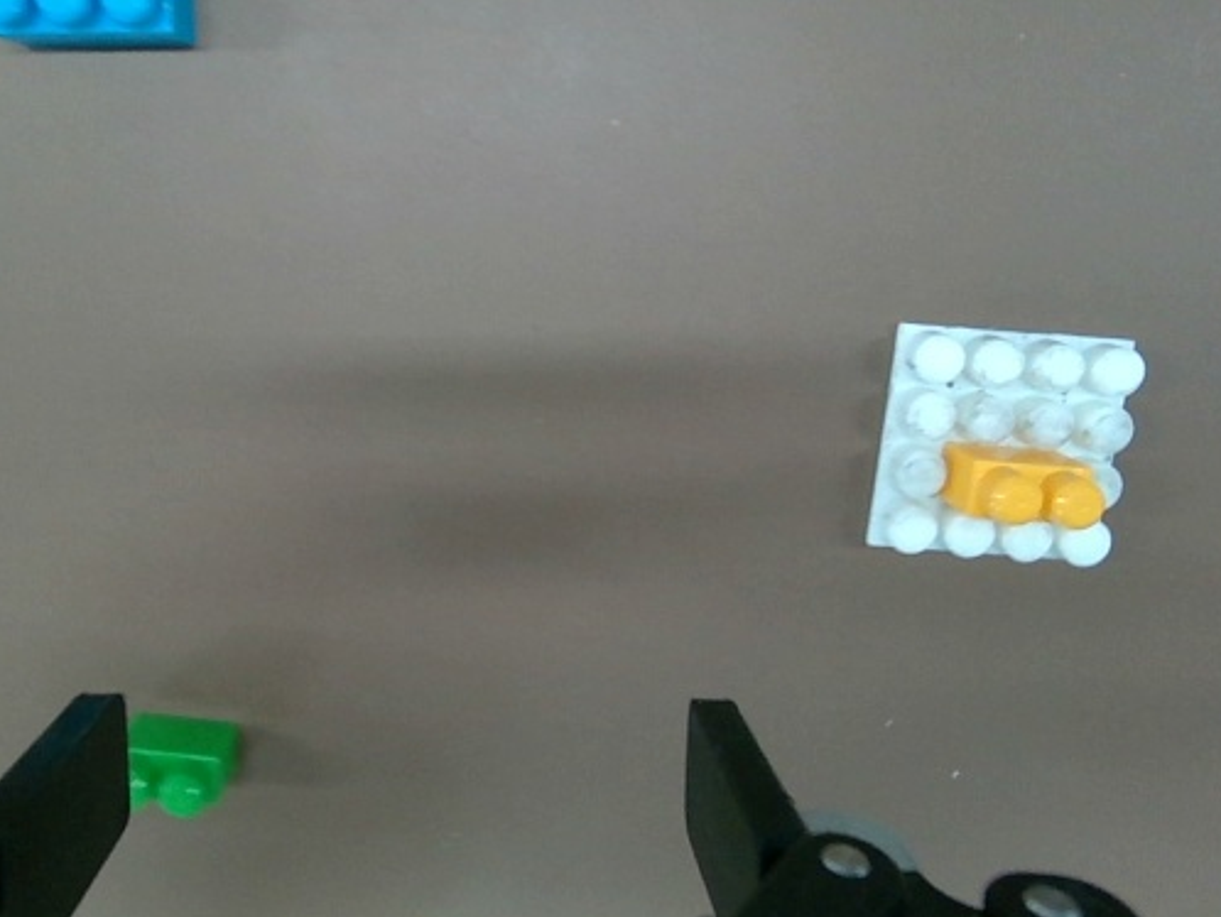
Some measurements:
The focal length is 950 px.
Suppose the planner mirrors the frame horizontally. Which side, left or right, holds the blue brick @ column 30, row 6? right
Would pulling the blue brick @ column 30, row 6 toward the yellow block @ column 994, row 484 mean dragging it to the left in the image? no
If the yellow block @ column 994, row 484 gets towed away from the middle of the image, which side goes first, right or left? right
